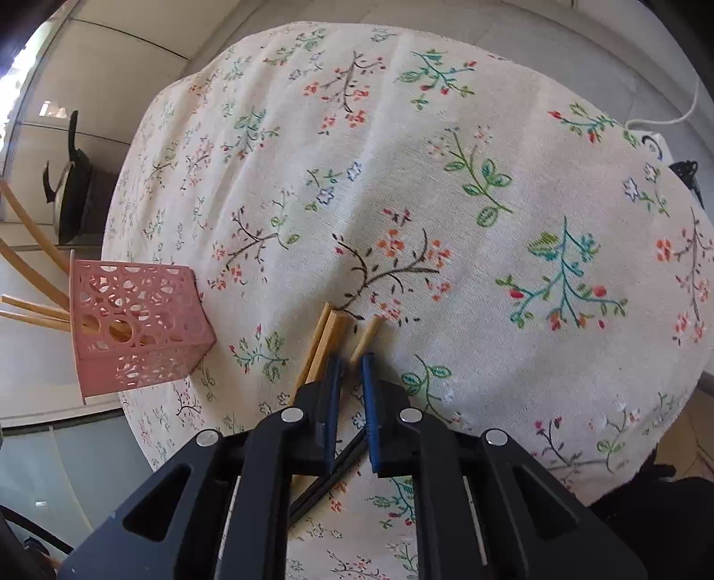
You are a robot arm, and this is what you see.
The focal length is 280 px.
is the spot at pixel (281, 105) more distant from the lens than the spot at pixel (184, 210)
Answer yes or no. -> no
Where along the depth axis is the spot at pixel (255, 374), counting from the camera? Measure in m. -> 0.154
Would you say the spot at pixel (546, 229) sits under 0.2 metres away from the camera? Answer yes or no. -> yes
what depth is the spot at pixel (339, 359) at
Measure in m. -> 0.119
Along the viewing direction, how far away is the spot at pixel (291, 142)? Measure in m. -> 0.139
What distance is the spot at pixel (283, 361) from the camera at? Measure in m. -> 0.143
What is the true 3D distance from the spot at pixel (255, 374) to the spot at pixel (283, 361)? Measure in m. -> 0.026
